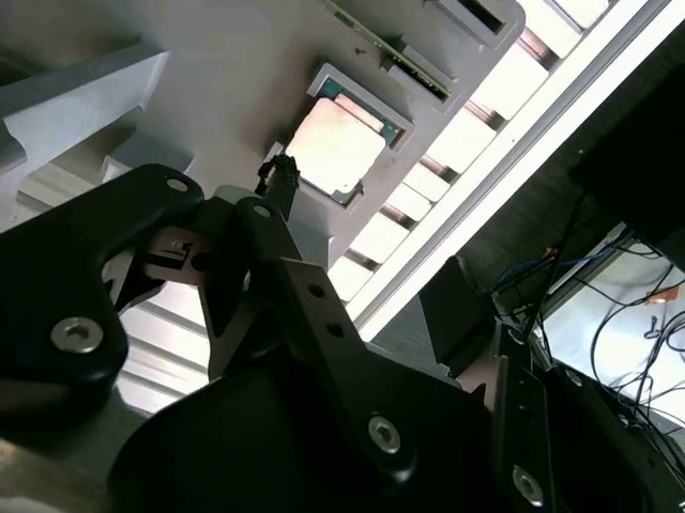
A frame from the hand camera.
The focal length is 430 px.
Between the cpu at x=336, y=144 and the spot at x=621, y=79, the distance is 6.3 inches.
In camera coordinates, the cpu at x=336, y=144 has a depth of 8.8 inches.
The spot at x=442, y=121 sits 9.2 inches from the camera.
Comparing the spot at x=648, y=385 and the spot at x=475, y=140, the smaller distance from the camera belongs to the spot at x=475, y=140.
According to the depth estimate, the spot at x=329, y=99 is 8.3 inches from the camera.
